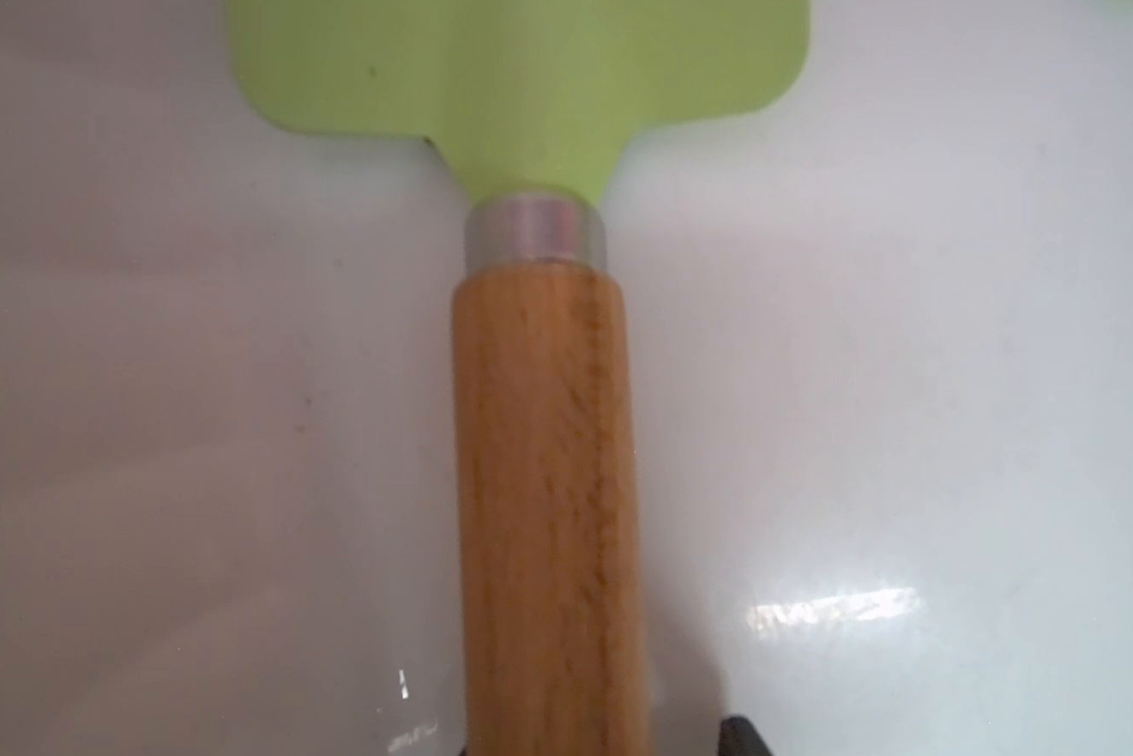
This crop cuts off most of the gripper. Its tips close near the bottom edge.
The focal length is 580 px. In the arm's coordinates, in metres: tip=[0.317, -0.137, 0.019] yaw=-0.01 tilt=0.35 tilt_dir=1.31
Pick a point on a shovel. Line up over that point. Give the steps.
Shovel: pixel (515, 42)
Going straight down, the gripper lands at: (611, 754)
Offset right in the image: about -0.013 m
Offset up in the image: about 0.098 m
Image right, in the arm's axes = (cos(yaw), sin(yaw)) = (cos(-0.01), sin(-0.01)) = (1.000, -0.010)
Image up, in the arm's axes = (-sin(yaw), cos(yaw)) = (0.010, 1.000)
Move = offset right * image right + offset up * image up = -0.013 * (1.000, -0.010) + 0.098 * (0.010, 1.000) = (-0.012, 0.098) m
Target = tip + move = (0.317, -0.137) + (-0.012, 0.098) = (0.305, -0.039) m
Distance to move = sqrt((-0.012)^2 + 0.098^2) = 0.099 m
Already lined up (within 0.02 m)? 0.099 >= 0.02, so no
